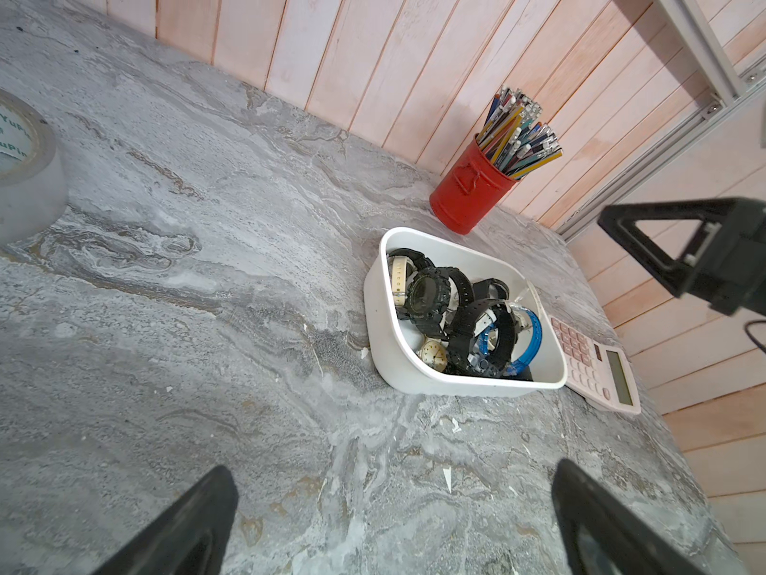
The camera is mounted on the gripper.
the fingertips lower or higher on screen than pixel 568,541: higher
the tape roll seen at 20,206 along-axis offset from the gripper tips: 14 cm
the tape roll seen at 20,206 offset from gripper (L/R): left: 23 cm
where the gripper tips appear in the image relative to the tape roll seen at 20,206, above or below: below
